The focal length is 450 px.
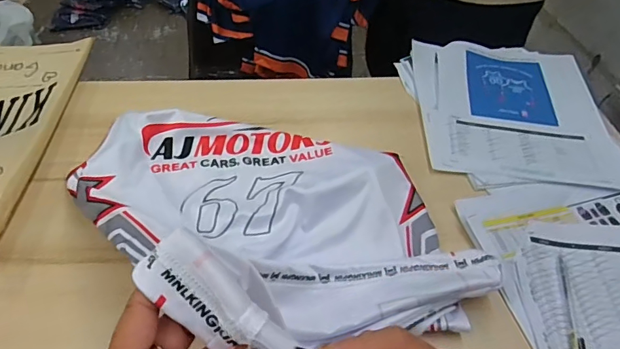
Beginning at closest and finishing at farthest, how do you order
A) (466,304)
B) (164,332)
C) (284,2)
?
(164,332) → (466,304) → (284,2)

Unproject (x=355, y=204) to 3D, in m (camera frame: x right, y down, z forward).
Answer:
(0.053, 0.034, 0.560)

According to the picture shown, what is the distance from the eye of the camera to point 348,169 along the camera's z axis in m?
0.574

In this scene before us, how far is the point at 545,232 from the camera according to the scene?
0.577 metres

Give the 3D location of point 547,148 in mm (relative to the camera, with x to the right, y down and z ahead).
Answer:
(320, -39, 663)

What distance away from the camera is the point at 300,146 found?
2.041 feet

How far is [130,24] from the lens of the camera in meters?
2.149

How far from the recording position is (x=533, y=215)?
0.593 meters

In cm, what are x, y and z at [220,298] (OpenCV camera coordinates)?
(-4.6, 6.2, 23.1)

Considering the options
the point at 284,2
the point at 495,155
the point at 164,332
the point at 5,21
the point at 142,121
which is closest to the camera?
the point at 164,332

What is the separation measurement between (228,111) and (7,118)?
31.7 centimetres

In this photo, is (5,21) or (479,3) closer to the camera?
(479,3)

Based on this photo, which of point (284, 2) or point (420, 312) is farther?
point (284, 2)

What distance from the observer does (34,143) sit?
1.822 ft

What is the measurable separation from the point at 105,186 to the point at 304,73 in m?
0.712

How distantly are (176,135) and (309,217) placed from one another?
0.701ft

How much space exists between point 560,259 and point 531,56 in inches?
15.49

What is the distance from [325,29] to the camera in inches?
41.36

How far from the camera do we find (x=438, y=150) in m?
0.647

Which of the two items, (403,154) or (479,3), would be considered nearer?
(403,154)

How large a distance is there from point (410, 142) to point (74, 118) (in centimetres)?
49.0

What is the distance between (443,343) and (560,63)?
0.534m

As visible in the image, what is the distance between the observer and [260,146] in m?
0.621
